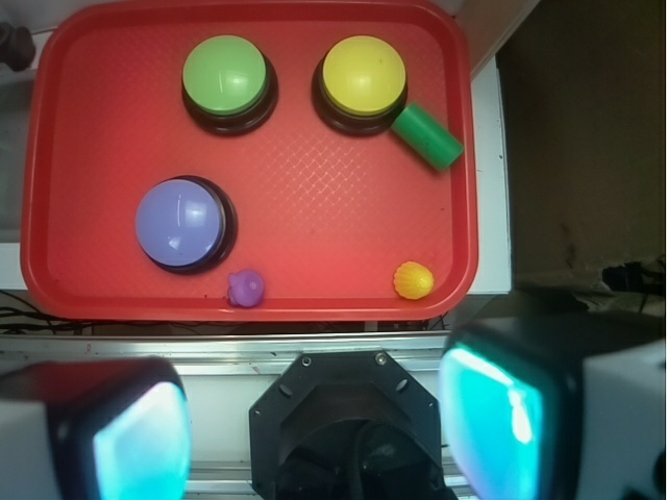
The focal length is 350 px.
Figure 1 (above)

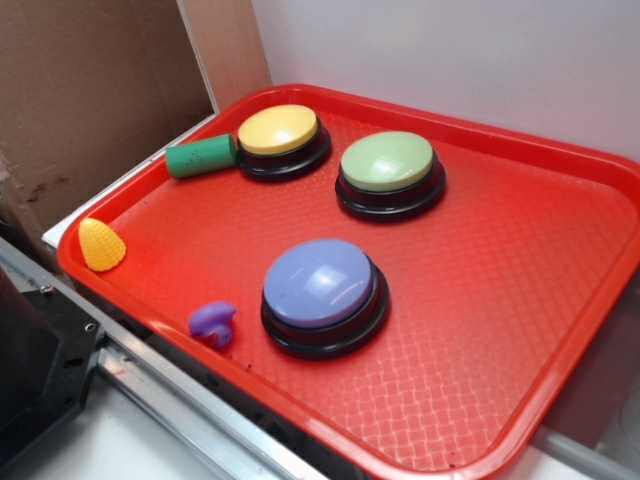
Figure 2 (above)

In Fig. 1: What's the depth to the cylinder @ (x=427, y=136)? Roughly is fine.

Roughly 11in

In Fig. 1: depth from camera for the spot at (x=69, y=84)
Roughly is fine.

Roughly 12in

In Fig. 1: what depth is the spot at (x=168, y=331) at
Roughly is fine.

Roughly 12in

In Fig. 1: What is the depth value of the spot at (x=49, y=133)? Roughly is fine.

Roughly 12in

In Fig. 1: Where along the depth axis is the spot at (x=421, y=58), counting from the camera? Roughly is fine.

Roughly 13in

